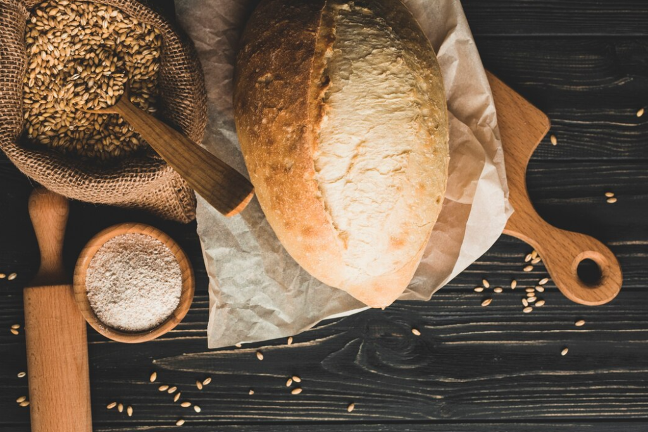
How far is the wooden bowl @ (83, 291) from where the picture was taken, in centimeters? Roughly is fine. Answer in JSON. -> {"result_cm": 59}
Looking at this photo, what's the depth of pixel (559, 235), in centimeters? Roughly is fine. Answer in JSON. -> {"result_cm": 63}
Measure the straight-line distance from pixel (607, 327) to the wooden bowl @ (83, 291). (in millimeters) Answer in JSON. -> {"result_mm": 462}
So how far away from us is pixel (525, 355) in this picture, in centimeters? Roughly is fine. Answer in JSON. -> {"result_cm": 66}
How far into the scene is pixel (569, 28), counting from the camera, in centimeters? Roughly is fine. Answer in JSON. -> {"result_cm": 63}
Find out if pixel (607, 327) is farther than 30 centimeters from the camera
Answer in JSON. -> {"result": true}
